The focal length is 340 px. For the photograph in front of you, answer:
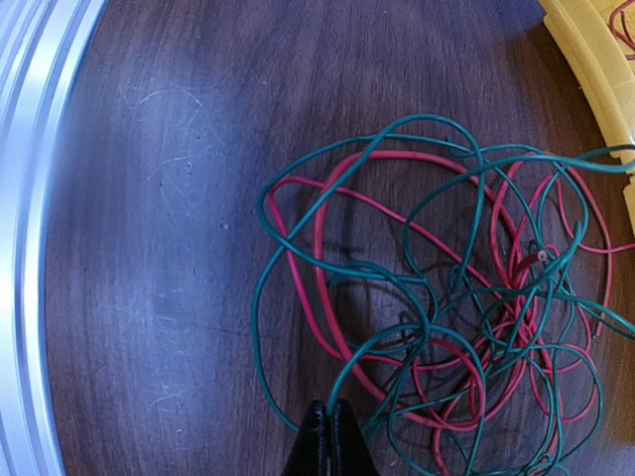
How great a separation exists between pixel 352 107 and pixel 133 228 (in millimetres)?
107

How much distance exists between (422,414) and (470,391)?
25 mm

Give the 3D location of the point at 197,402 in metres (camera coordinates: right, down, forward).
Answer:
(-0.052, 0.070, 0.123)

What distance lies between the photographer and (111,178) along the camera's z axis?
0.413ft

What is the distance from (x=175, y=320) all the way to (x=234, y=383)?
0.035 m

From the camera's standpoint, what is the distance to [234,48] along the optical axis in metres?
0.135

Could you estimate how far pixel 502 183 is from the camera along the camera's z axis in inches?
5.53

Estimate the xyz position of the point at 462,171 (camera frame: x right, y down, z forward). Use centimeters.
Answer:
(6.2, -2.9, 13.9)

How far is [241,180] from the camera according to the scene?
5.18 inches

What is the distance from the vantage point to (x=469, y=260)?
0.455 ft

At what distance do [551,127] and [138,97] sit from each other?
0.212 metres

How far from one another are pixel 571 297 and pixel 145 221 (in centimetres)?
19.9

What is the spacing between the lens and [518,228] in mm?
140

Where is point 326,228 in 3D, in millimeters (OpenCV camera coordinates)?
(2, -3, 134)

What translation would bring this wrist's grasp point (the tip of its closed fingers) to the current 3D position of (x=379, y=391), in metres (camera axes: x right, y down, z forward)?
(0.022, 0.009, 0.035)

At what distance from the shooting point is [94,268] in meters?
0.123

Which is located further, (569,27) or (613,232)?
(613,232)

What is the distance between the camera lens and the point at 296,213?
0.133m

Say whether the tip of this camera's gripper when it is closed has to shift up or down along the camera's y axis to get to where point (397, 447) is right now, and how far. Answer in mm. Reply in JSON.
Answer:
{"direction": "down", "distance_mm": 40}

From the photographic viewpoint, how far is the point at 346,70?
140mm

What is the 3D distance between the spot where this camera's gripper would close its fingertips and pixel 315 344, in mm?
40

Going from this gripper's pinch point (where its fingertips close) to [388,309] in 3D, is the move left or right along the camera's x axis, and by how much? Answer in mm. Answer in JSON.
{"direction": "right", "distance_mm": 25}

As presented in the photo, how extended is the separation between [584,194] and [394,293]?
5.06 inches
